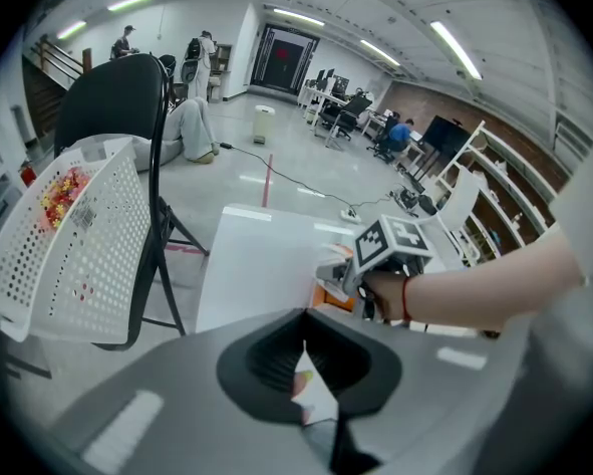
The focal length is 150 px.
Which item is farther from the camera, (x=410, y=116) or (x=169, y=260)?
(x=410, y=116)

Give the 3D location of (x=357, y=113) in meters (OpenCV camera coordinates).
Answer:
(0.928, -1.897, 1.818)

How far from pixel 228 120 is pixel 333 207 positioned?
6.917 feet

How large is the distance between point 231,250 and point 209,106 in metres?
3.351

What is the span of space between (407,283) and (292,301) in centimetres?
21.8

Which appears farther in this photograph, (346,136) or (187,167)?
(346,136)

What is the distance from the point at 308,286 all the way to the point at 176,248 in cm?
73.5

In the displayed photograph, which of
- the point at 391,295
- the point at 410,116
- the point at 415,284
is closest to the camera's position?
the point at 415,284

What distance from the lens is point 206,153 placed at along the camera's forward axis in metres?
1.053

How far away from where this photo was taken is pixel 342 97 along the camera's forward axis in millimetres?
2121

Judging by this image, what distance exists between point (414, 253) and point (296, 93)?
6714mm

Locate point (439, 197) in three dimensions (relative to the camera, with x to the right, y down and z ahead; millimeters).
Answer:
(2807, -773, 2212)

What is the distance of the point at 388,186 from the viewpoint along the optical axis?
211.6cm

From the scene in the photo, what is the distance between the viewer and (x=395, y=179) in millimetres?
2546

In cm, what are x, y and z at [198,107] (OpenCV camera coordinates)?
(-75.4, -96.9, 80.9)

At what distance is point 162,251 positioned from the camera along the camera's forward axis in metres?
0.293

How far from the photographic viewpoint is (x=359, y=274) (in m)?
0.189

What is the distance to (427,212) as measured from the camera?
215.9 cm

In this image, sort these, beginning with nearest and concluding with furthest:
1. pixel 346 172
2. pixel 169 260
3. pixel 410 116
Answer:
pixel 169 260, pixel 346 172, pixel 410 116

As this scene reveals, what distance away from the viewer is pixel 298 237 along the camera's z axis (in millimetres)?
402

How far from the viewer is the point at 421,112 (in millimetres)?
2644

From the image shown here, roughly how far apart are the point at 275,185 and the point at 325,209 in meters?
0.461

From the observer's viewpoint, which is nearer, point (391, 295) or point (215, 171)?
point (391, 295)
